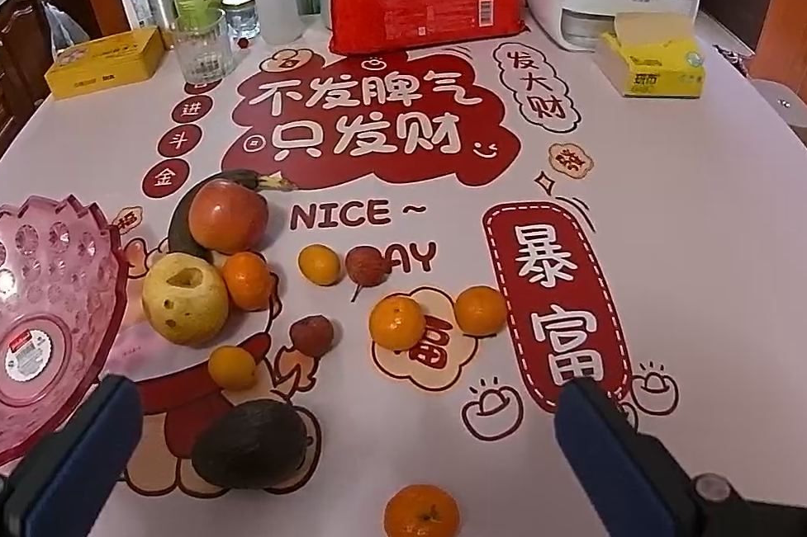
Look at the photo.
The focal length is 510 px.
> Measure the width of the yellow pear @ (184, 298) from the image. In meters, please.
0.073 meters.
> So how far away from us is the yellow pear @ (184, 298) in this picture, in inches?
13.8 inches.
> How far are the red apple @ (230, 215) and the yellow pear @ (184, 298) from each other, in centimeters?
8.9 centimeters.
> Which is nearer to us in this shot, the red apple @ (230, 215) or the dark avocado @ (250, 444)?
The dark avocado.
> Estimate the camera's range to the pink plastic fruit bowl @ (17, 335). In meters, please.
0.398 meters.
